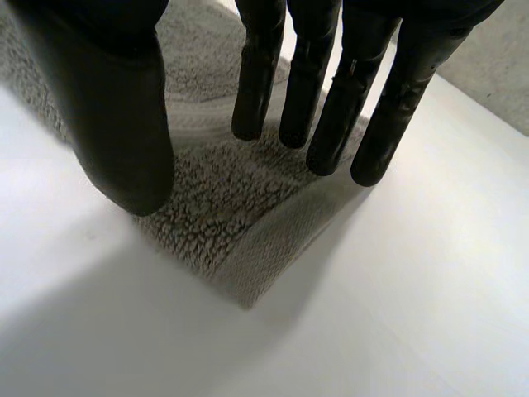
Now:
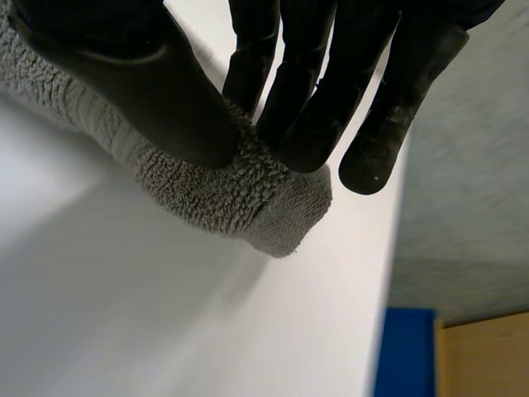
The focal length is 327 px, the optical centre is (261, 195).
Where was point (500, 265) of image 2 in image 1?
out of view
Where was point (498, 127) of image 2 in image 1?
out of view
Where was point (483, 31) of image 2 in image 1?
out of view
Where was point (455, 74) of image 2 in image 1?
out of view
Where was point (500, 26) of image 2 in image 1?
out of view
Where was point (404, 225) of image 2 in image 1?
out of view
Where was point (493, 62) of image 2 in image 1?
out of view
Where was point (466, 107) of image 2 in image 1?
out of view
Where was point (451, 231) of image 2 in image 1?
out of view
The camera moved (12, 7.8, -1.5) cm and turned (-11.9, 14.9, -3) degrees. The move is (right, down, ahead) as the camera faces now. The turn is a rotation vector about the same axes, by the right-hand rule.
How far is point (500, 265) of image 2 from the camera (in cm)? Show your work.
Same point in image 1: out of view, so can't triangulate
Depth by eye ~ 74.3 cm
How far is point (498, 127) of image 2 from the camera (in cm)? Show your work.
Same point in image 1: out of view, so can't triangulate
Depth by eye ~ 57.8 cm
